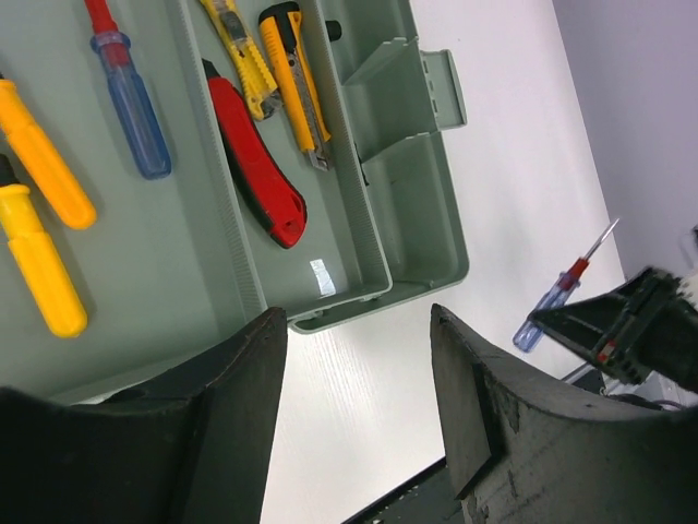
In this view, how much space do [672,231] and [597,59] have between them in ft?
1.090

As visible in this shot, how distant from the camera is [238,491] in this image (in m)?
0.091

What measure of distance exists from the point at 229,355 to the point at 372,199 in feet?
1.486

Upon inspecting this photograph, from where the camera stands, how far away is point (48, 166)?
21.9cm

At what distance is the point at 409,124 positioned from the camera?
486mm

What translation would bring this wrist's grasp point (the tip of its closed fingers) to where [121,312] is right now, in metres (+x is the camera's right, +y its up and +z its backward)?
(-0.134, -0.009, -0.093)

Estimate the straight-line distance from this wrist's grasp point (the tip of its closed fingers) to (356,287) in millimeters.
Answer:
226

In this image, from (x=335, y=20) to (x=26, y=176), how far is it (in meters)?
0.406

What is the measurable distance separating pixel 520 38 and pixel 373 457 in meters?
0.670

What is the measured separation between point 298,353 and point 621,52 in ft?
2.395

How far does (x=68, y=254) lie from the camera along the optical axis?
0.231m

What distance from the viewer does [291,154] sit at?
1.189 feet

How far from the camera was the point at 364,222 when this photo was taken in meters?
0.358

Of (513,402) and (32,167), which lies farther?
(32,167)

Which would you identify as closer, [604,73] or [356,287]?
[356,287]

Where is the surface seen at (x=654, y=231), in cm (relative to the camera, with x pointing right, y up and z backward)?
(54.2, 5.5, -76.0)

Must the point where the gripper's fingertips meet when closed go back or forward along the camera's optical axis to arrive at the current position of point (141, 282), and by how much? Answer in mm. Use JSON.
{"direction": "forward", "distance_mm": 99}

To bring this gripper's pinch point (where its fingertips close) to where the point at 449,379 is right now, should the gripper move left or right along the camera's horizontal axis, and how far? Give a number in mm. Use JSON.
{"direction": "right", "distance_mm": 25}

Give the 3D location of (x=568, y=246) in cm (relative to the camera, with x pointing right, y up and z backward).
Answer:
(35.6, 2.7, -70.3)

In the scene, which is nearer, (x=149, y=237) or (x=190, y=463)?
(x=190, y=463)

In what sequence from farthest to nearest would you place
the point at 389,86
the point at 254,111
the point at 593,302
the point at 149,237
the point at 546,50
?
the point at 546,50, the point at 389,86, the point at 593,302, the point at 254,111, the point at 149,237

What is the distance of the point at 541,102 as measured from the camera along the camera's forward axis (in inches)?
27.41

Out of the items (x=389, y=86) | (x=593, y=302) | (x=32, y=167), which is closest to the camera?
(x=32, y=167)

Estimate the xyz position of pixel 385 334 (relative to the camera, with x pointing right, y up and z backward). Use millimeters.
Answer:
(39, -90, -536)

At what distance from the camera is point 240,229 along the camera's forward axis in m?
0.235

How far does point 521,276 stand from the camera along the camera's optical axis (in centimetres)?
65.0

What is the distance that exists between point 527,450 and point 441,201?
42.5cm
